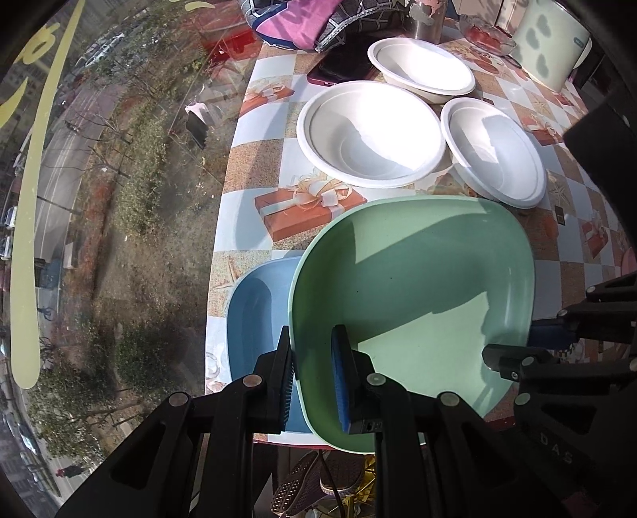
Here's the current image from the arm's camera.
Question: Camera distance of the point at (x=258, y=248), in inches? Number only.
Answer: 8.2

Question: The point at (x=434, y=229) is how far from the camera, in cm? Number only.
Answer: 12.1

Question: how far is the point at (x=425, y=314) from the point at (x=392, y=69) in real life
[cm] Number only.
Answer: 27.2

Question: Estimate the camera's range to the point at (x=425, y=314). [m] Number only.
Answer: 0.136

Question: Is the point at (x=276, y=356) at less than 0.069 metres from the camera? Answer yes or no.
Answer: No

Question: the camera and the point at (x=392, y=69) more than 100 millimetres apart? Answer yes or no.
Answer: Yes

